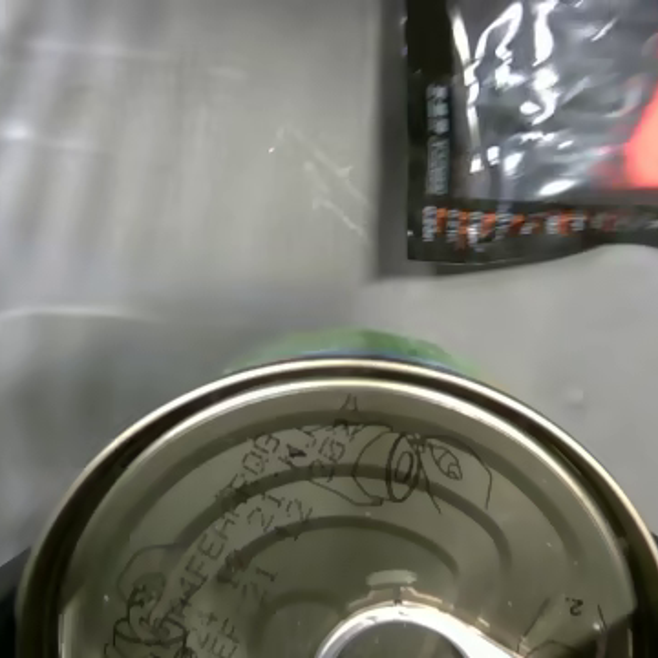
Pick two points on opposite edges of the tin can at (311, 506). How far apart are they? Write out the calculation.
Real size ≈ 6.4 cm
Edges: (61, 506), (631, 506)
Size in the image = 631 - 61 = 570 px
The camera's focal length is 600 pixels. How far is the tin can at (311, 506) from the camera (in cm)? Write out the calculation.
Distance from the camera = focal length × real size / size in the image = 600 × 6.4 / 570 = 6.7 cm
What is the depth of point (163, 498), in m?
0.07
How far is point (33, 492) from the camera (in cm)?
13.3
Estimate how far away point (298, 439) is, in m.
0.07
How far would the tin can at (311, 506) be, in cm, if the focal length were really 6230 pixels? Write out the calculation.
Distance from the camera = focal length × real size / size in the image = 6230 × 6.4 / 570 = 70.0 cm
